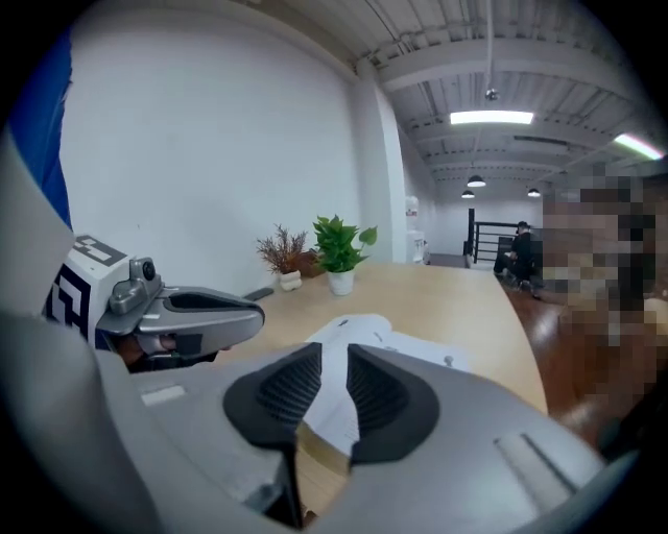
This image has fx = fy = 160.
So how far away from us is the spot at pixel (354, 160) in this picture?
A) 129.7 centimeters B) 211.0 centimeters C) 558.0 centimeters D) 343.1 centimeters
A)
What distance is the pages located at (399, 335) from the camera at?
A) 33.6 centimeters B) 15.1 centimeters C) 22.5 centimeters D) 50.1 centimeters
A)
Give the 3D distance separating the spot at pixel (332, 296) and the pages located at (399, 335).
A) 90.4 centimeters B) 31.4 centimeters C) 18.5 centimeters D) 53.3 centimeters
B)
